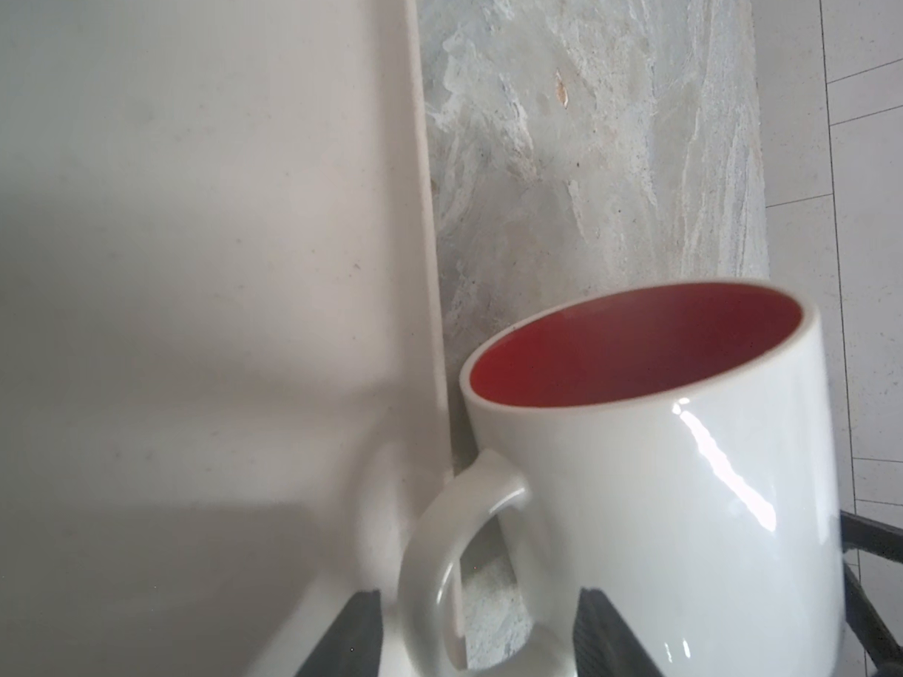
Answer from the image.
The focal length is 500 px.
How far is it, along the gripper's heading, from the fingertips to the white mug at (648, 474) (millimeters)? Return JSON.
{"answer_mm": 18}

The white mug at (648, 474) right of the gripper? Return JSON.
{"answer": true}

